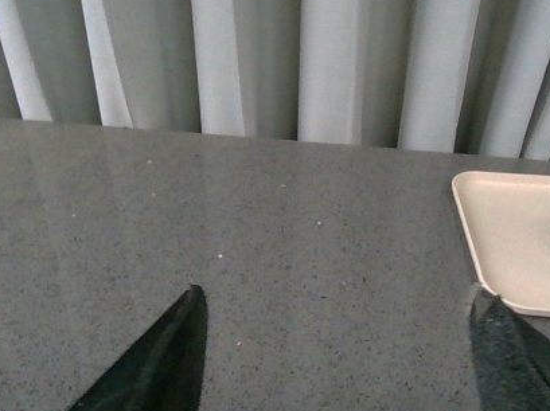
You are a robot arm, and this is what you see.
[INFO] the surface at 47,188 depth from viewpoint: 23.2 inches
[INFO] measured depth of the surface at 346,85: 25.1 inches
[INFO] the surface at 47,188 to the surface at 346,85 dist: 14.2 inches
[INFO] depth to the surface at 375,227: 20.9 inches
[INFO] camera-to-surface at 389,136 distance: 27.9 inches
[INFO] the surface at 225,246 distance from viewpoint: 19.8 inches
